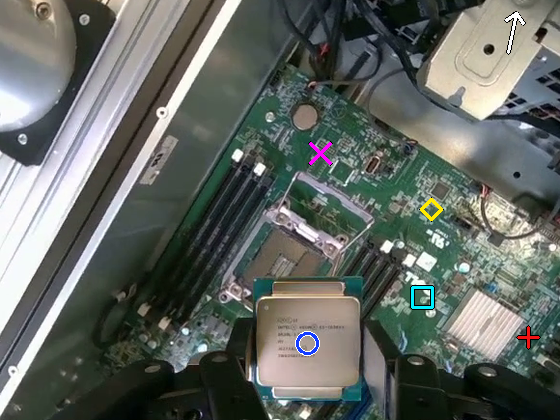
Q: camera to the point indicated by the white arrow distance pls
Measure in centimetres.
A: Around 22 cm.
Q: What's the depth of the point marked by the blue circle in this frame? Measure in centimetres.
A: Around 14 cm.
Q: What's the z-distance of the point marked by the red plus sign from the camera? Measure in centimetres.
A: Around 30 cm.
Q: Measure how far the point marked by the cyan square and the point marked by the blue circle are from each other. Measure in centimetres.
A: Around 20 cm.
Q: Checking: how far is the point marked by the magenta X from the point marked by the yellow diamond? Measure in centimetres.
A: Around 10 cm.
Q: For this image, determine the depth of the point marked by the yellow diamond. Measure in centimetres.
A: Around 30 cm.
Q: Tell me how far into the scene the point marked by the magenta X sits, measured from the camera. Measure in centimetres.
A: Around 31 cm.
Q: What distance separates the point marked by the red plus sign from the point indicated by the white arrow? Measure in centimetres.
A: Around 24 cm.
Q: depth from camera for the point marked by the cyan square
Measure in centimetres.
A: Around 31 cm.
